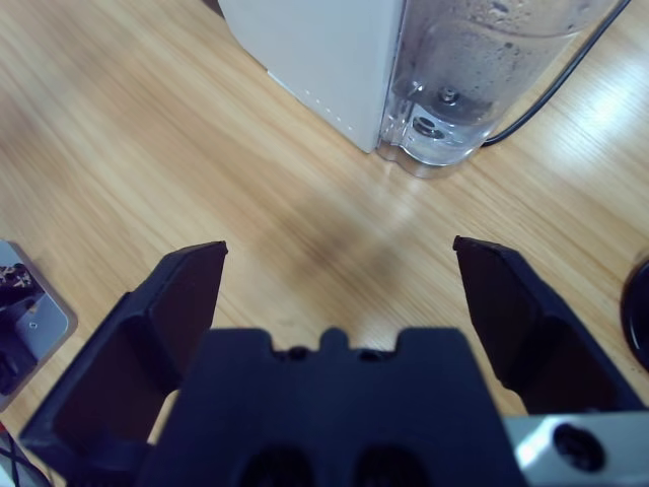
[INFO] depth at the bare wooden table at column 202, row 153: 270 mm
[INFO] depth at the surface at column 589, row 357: 63 mm
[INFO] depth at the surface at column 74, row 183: 271 mm
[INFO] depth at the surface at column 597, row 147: 257 mm
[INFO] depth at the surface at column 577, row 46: 272 mm
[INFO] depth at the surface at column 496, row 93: 153 mm
